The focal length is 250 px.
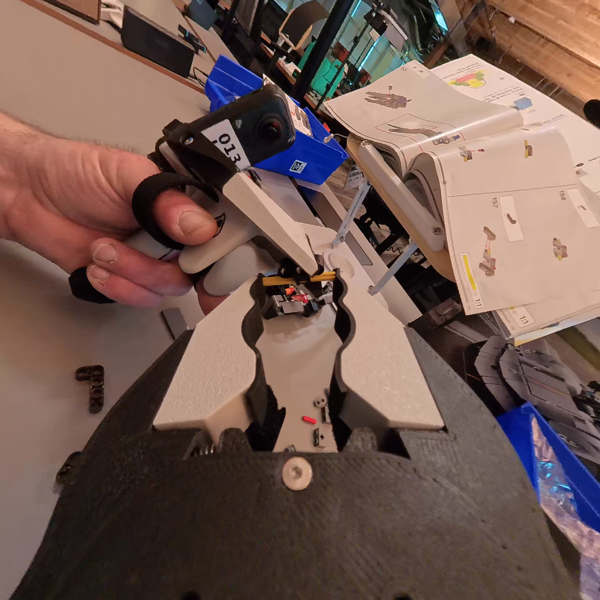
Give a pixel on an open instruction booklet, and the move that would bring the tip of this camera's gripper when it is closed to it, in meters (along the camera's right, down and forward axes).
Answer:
(487, 194), offset (0.214, -0.106, 0.136)

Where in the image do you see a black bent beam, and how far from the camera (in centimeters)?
(92,386), 17.2 centimeters

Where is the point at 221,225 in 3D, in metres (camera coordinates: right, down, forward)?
(-0.042, -0.040, 0.135)

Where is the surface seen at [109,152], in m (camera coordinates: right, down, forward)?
(-0.105, -0.082, 0.140)

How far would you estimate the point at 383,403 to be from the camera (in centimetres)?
6.7

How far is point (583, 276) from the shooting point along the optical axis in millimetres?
273

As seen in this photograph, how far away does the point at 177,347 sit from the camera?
0.083m

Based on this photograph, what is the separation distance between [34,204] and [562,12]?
666.3cm

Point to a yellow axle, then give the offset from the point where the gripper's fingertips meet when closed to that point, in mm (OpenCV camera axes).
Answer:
[279, 281], offset (-11, 5, -20)

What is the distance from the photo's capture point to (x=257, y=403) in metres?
0.072

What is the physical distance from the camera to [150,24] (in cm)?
48.3

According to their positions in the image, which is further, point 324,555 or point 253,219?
point 253,219

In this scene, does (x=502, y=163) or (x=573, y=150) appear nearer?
(x=502, y=163)

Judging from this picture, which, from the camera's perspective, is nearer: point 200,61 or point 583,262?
point 583,262

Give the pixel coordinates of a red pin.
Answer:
(308, 419)

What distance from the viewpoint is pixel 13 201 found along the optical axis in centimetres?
14.3

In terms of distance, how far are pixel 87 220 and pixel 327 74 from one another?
284.6 centimetres

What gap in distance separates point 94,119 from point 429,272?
1317 mm

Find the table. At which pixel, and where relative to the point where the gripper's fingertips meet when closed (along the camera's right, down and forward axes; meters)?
(48, 341), offset (-0.178, 0.044, 0.025)

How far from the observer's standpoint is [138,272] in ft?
0.505

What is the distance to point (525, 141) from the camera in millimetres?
305

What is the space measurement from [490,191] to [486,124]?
0.478 ft
